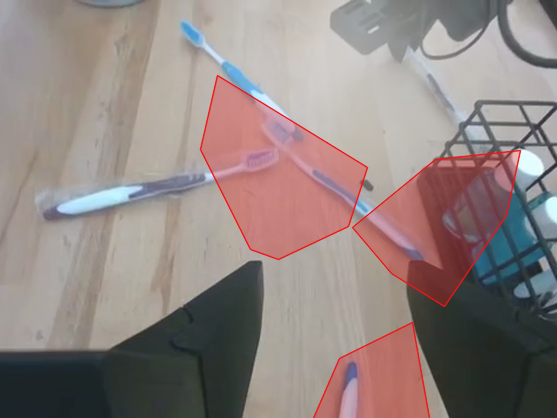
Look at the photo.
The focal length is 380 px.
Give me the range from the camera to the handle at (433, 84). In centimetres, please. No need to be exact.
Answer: 41 cm
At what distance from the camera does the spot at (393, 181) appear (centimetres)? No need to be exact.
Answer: 34 cm
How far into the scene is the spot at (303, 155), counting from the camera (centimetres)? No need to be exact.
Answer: 35 cm
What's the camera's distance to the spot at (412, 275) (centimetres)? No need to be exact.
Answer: 10 cm
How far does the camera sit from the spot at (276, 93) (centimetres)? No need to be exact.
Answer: 38 cm
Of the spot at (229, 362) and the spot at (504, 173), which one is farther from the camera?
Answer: the spot at (504, 173)
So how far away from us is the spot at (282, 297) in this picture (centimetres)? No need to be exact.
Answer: 28 cm
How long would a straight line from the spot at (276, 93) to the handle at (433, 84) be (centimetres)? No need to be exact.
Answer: 18 cm
